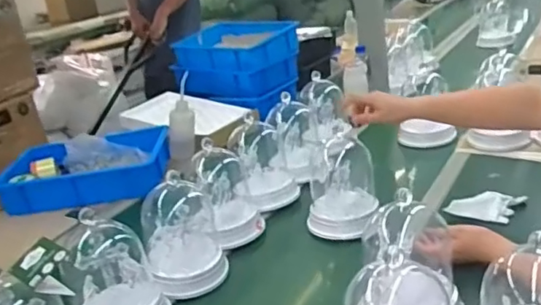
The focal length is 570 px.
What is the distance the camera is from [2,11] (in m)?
2.015

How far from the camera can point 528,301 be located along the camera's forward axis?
0.647 meters

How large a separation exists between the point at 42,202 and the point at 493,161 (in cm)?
110.1

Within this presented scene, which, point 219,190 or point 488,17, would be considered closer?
point 219,190

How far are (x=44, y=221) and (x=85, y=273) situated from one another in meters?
0.566

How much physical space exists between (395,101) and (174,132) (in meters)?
0.702

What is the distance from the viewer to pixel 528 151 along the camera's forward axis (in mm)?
1375

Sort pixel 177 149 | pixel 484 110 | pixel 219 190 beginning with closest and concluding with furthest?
pixel 484 110 → pixel 219 190 → pixel 177 149

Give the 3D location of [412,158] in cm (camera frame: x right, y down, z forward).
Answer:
(39.4, 1.7, 156.9)

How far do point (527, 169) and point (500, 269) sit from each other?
2.297 ft

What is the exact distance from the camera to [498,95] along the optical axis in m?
1.067

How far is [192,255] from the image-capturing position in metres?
1.030

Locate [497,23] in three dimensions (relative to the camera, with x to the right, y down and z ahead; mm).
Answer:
(1003, -568, 2494)

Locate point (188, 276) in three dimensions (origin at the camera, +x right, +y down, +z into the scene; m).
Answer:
(-0.144, 0.219, 1.011)

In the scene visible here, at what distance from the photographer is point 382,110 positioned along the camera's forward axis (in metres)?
1.151

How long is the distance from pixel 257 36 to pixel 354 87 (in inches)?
27.71

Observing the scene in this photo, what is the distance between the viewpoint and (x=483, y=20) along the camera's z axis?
2.528m

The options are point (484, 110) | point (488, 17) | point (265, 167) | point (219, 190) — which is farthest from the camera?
point (488, 17)

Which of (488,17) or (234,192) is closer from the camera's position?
(234,192)

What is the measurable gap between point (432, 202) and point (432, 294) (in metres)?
0.437

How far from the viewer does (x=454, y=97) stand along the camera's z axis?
1.103 meters

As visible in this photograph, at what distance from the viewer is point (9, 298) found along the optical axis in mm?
782
